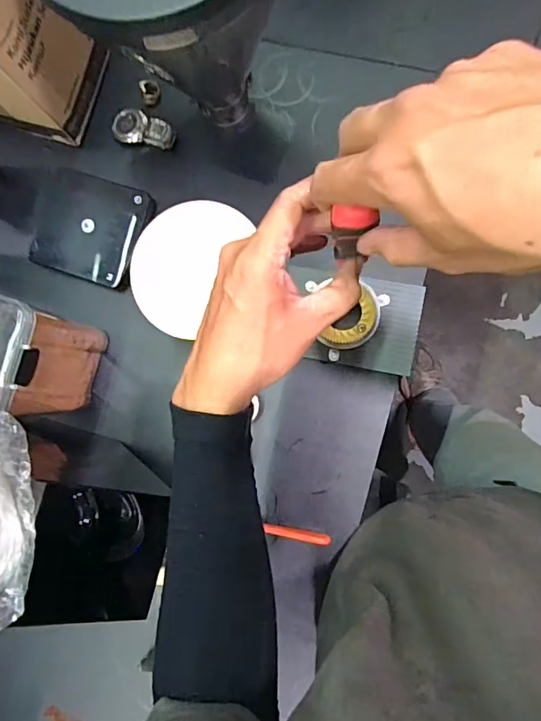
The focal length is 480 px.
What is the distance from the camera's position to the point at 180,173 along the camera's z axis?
57.0cm

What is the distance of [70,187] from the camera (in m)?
0.570

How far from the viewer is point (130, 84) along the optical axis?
1.825 feet

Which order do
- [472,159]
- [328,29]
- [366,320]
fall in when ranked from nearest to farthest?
[472,159], [366,320], [328,29]

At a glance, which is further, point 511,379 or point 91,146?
point 511,379

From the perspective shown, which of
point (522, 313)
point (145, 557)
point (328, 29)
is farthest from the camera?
point (522, 313)

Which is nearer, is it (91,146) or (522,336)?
(91,146)

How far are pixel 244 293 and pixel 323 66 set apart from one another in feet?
1.310

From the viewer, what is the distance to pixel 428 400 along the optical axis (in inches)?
43.59

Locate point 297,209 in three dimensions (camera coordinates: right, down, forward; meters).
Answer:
(0.016, -0.091, 0.286)

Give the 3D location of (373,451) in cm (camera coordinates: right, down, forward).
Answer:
(11.0, 9.7, 50.9)

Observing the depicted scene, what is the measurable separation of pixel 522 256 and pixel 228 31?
1.556ft

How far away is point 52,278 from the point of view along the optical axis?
56.0 cm

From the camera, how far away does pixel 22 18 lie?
43.8cm

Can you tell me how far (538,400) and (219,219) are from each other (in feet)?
3.987

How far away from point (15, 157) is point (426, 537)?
24.90 inches

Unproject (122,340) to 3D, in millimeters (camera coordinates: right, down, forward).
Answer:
(-174, -24, 560)

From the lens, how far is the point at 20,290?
0.569 metres

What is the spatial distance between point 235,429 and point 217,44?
0.435 m

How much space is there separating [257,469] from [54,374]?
252mm

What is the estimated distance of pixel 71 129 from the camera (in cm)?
56.0

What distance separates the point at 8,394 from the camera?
0.405 m
